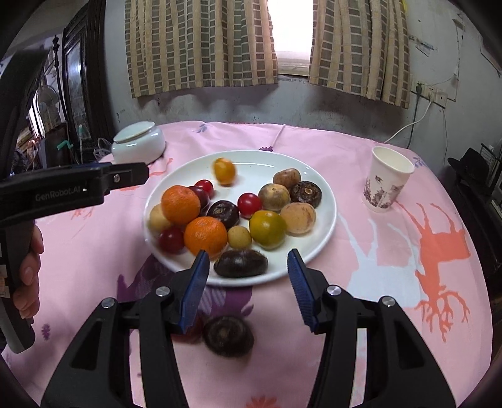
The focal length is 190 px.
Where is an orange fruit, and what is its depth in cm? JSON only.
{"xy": [180, 203], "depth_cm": 19.1}
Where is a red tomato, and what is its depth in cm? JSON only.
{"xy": [248, 203], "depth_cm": 23.7}
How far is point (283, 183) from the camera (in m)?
0.266
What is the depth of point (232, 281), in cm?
15.4
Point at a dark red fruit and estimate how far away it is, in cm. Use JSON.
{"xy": [171, 243], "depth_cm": 19.2}
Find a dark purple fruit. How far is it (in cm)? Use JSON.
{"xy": [225, 211], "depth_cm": 23.1}
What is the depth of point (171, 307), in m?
0.070
